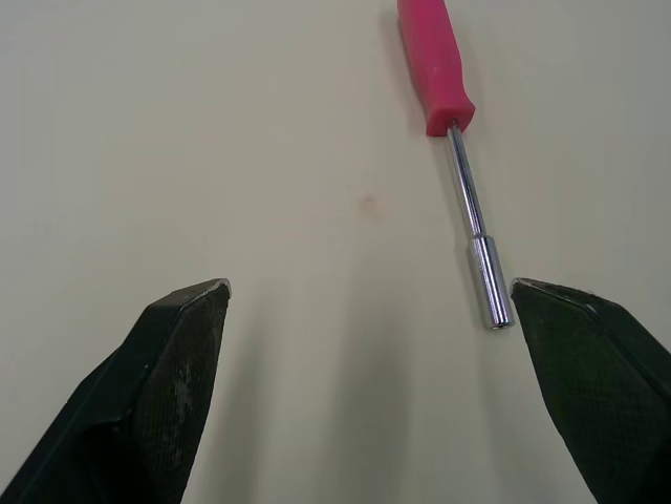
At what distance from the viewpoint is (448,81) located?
0.568ft

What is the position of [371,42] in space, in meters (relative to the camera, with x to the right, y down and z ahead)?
(0.017, -0.104, 0.202)

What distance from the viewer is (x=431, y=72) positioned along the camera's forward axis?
0.577 ft

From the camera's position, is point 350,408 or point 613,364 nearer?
point 613,364

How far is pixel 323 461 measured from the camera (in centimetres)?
12.2

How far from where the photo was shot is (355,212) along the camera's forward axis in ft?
0.527

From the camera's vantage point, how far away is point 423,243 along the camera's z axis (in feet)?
0.513

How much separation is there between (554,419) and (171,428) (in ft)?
0.241

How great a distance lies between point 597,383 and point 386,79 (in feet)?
0.532

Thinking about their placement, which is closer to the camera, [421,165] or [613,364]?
[613,364]

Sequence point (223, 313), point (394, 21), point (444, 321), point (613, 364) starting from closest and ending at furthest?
point (613, 364) < point (223, 313) < point (444, 321) < point (394, 21)

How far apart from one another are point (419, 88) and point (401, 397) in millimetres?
137

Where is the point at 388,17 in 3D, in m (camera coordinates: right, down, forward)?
(0.026, -0.122, 0.211)

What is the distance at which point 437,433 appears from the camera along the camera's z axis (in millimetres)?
127

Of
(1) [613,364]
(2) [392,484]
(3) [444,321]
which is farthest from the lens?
(3) [444,321]

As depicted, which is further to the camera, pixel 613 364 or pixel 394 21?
pixel 394 21

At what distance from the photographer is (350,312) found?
14.3cm

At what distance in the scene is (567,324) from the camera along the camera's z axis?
7.8 cm

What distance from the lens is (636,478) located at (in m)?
0.061

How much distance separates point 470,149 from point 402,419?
0.115 meters

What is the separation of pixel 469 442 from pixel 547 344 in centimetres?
5.4

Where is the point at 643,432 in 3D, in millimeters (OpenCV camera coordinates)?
(45, 26, 60)
